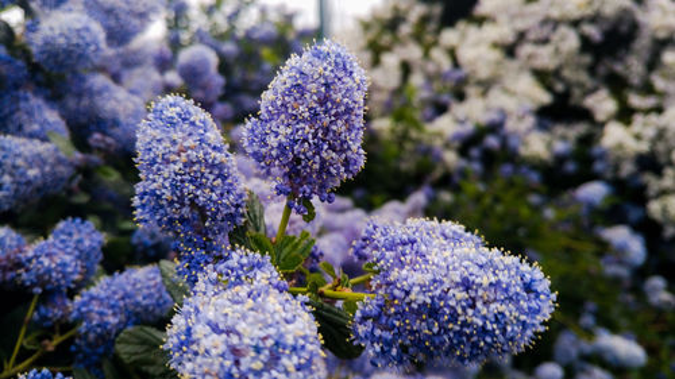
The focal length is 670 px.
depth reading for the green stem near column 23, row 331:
23.7 centimeters.
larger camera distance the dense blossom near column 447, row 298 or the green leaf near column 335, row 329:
The green leaf.
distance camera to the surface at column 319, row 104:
18.6 centimeters.
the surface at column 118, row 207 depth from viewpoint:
31.8 centimeters.
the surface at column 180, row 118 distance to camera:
19.2 centimeters.
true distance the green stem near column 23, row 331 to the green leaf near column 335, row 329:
11.8 centimeters.
